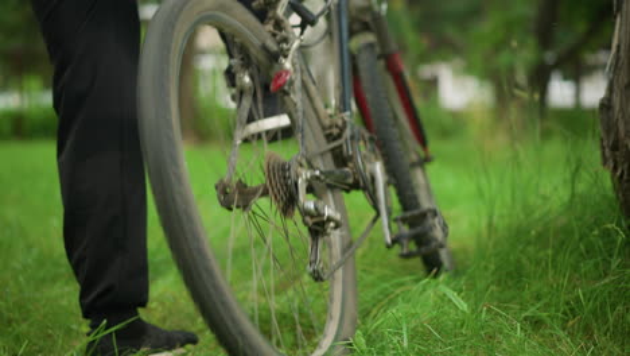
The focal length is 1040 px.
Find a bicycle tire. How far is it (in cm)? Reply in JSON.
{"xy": [399, 153], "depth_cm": 254.8}
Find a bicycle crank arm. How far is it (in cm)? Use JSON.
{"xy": [381, 200], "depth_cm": 229.1}
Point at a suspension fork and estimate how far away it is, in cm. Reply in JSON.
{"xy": [399, 78], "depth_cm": 272.6}
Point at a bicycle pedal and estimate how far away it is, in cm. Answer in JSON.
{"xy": [422, 250], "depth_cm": 246.5}
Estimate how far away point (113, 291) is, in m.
1.995
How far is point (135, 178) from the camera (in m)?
2.032
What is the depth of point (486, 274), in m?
2.375
